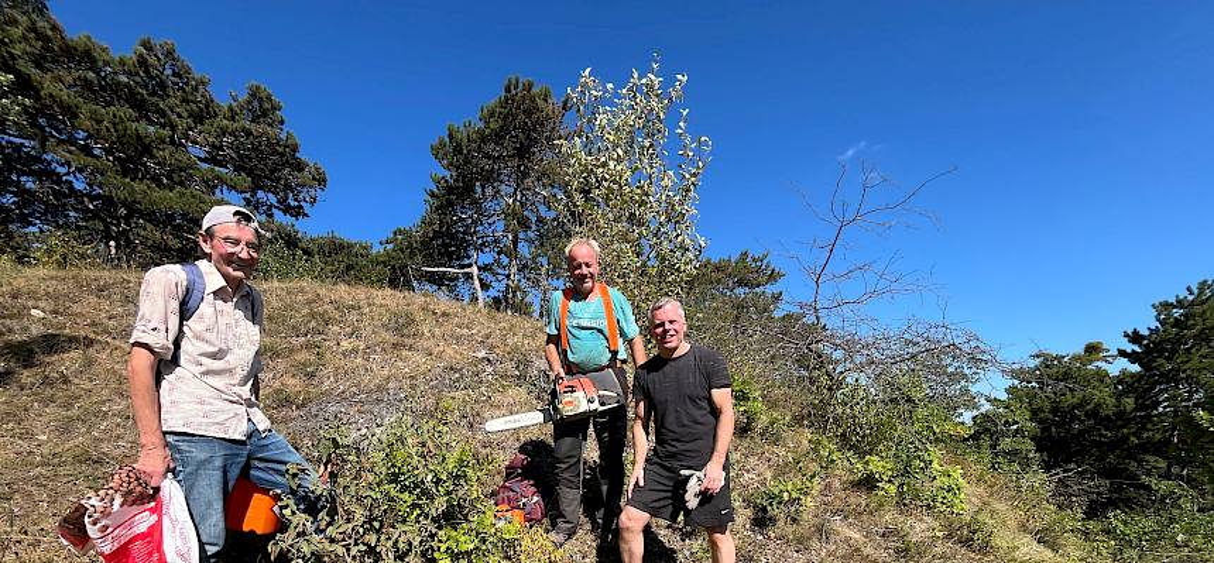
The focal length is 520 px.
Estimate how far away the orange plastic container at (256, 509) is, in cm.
248.2
